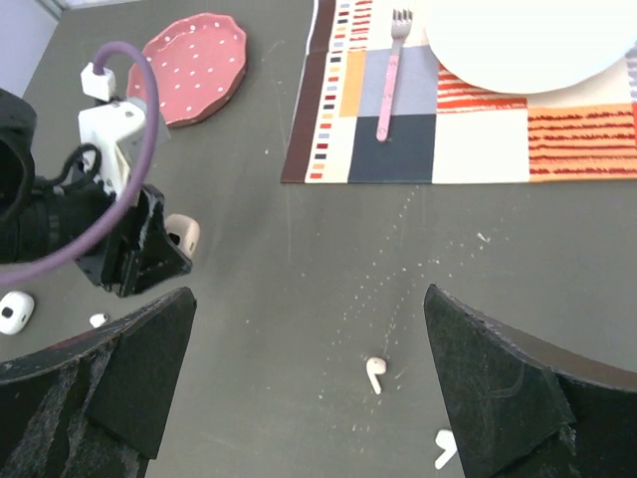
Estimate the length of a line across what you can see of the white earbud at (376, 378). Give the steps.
Actual size ≈ 3.3 cm
Opposite edges: (376, 358), (376, 393)
Size in the image = 393 - 358 = 35 px
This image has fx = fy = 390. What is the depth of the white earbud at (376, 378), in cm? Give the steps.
Depth = focal length · actual size / size in the image = 390 · 3.3 / 35 = 36.8 cm
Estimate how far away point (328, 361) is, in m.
0.383
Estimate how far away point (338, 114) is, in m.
0.477
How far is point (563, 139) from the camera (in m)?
0.385
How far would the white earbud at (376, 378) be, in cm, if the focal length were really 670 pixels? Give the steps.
Depth = focal length · actual size / size in the image = 670 · 3.3 / 35 = 63.2 cm
